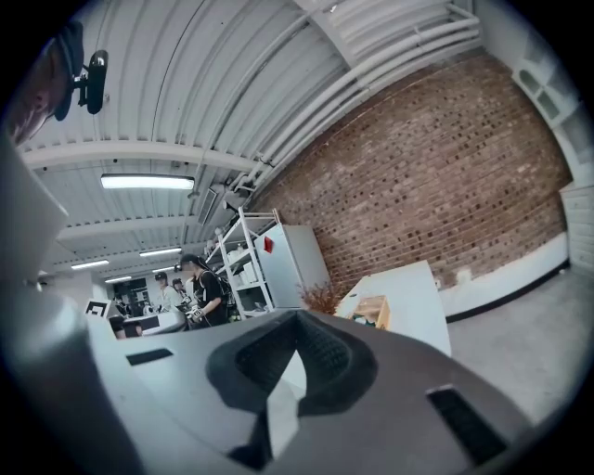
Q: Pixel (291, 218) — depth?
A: 2.055 m
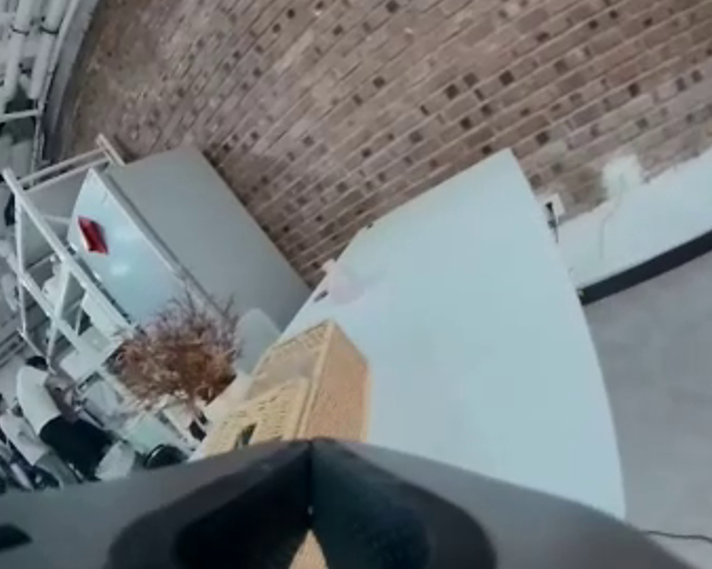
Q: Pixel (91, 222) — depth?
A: 0.952 m
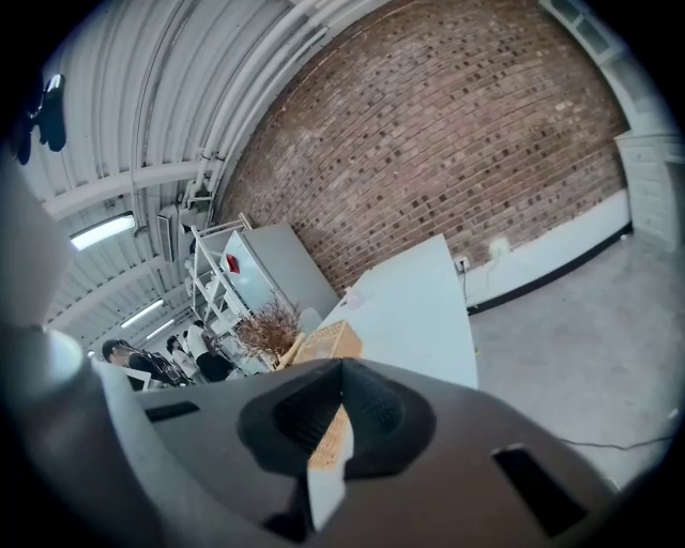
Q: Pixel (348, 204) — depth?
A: 1.205 m
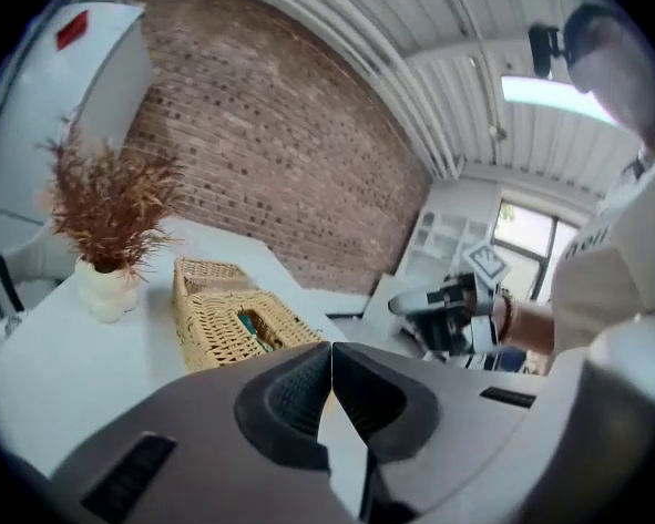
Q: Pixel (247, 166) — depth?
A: 0.996 m
